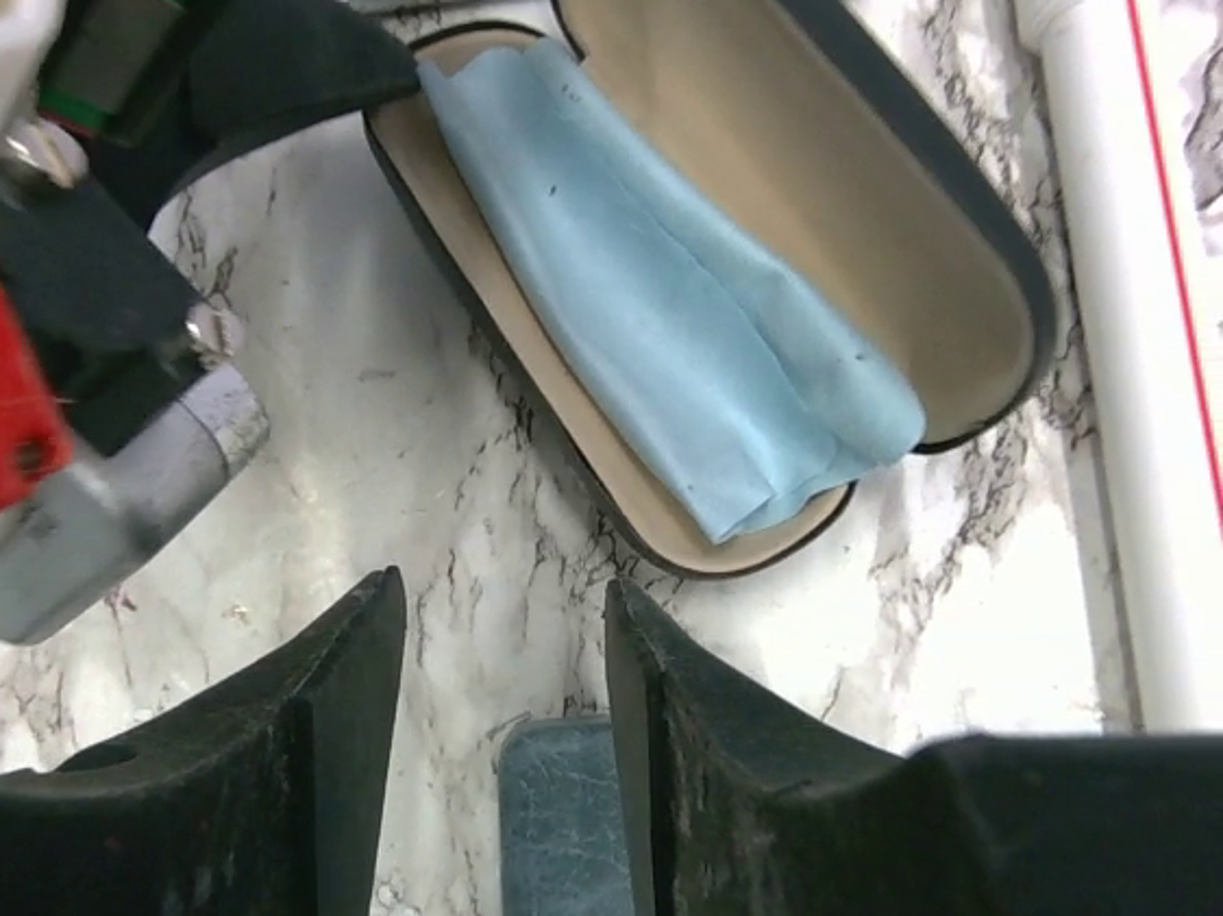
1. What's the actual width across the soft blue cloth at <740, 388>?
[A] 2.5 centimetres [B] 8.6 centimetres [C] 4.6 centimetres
C
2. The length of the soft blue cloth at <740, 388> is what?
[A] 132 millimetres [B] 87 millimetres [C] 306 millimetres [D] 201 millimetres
A
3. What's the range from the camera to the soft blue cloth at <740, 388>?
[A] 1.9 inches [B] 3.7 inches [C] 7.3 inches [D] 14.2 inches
C
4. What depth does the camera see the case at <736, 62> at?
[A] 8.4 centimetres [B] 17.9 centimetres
B
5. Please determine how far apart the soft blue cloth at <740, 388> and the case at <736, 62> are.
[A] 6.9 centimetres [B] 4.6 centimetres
A
